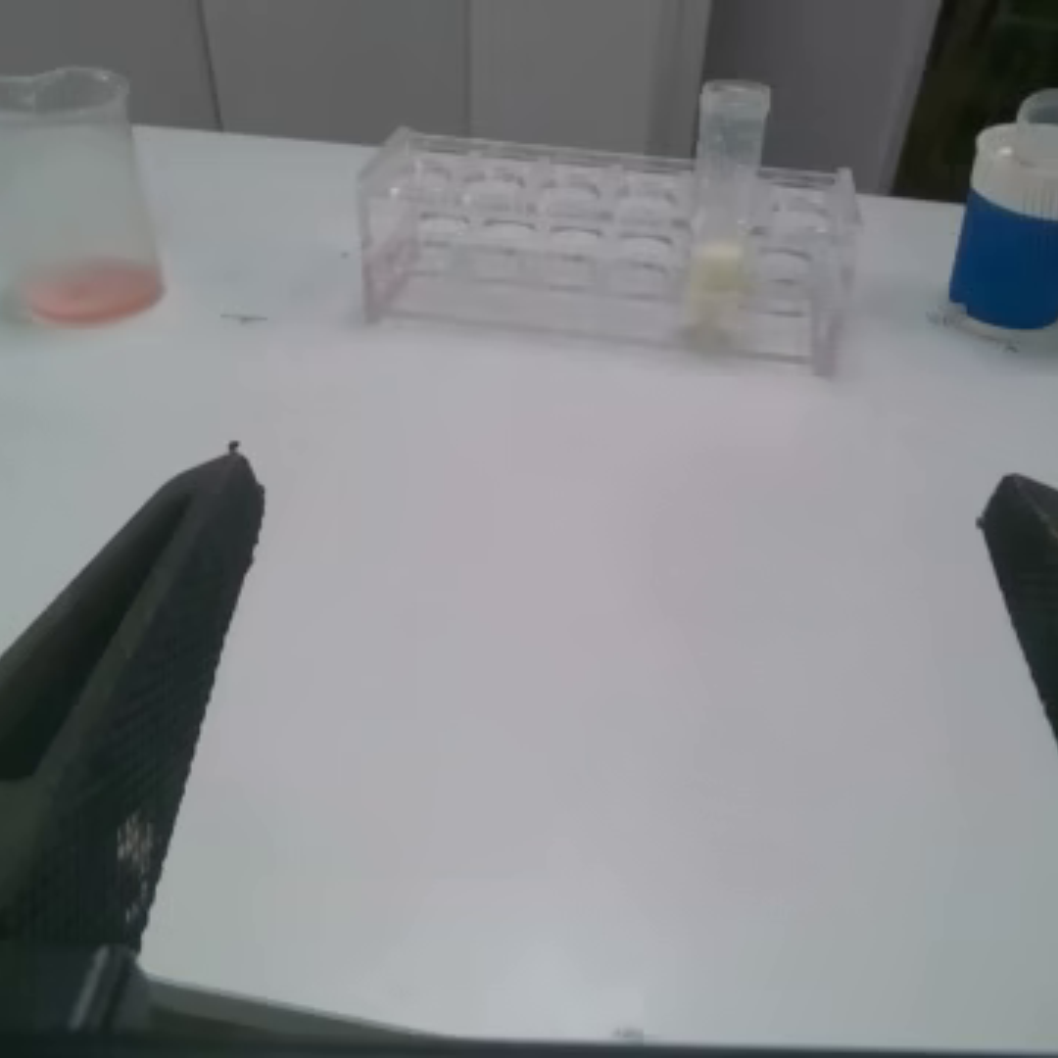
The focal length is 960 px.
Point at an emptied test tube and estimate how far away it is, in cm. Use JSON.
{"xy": [736, 101], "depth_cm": 41.4}
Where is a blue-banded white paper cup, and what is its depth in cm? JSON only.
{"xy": [1056, 174], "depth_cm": 44.2}
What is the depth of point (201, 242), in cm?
55.8
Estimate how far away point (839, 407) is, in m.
0.445
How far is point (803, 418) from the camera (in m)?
0.438
